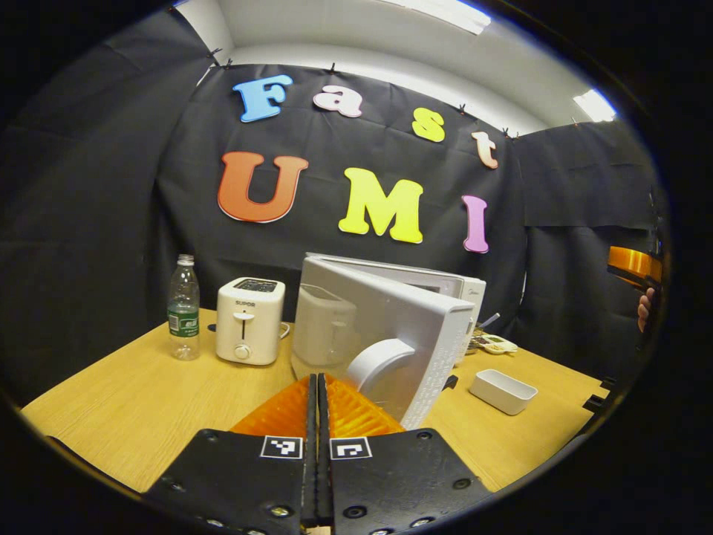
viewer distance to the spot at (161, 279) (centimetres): 59.7
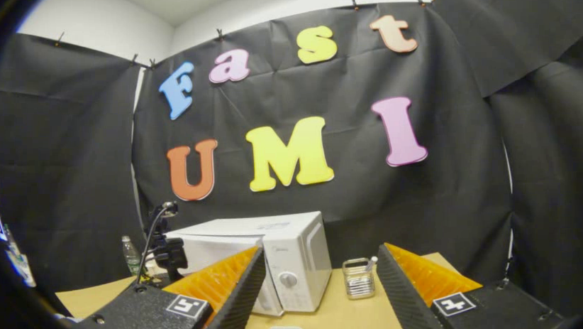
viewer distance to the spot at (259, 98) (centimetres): 101.8
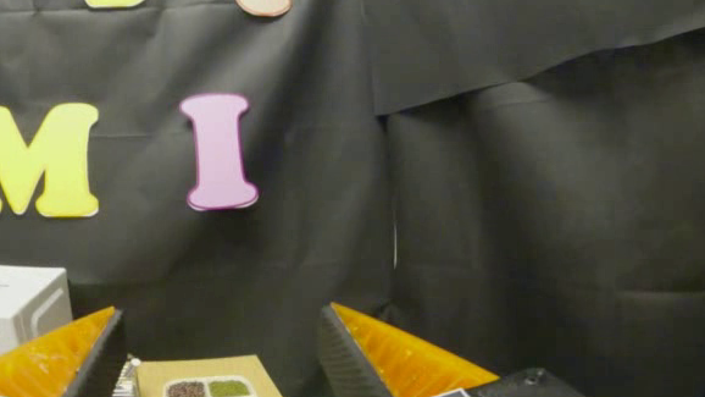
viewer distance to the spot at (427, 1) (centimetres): 84.1
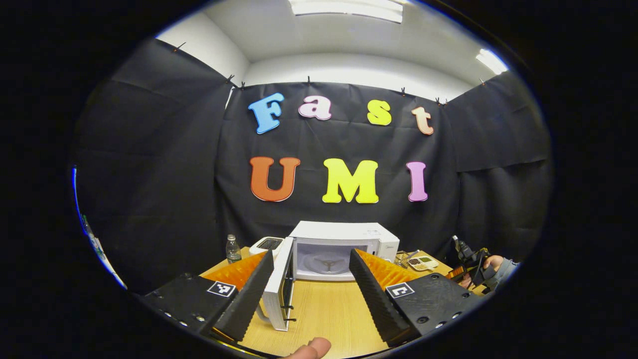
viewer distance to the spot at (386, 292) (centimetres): 6.4
